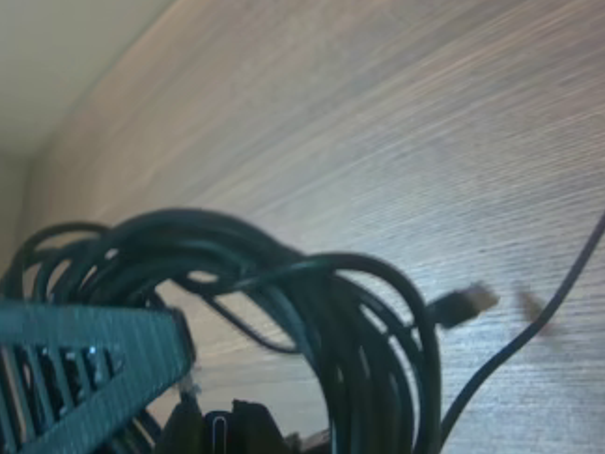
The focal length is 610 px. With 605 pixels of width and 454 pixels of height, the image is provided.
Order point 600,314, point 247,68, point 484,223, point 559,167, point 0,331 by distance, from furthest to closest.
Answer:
point 247,68, point 484,223, point 559,167, point 600,314, point 0,331

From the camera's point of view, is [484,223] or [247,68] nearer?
[484,223]

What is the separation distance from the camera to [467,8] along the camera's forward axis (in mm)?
328

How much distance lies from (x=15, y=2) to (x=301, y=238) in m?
0.46

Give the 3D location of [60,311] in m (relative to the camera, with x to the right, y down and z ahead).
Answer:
(-0.054, 0.019, 0.131)

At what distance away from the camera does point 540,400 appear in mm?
260

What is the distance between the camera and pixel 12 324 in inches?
5.02

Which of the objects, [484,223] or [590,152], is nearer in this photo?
[590,152]

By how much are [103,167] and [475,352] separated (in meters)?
0.53

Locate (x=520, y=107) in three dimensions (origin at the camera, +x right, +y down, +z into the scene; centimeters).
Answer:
(10.0, -5.6, 29.4)

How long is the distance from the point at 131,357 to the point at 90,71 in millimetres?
693

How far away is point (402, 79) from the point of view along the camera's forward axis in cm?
35.4

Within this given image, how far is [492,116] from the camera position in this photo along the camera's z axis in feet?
1.00

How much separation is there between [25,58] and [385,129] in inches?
21.54

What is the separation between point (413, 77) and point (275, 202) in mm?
128

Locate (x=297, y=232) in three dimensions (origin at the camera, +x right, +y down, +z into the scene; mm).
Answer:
(-4, 4, 397)

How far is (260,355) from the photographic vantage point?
0.40m

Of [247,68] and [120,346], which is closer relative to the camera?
[120,346]

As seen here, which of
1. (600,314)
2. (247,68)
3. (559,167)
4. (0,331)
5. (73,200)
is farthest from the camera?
(73,200)

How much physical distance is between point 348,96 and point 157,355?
0.921 ft

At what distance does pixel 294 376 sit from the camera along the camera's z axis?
37.3cm

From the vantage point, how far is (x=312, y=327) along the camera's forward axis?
0.13 metres

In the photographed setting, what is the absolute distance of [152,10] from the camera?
2.125 feet
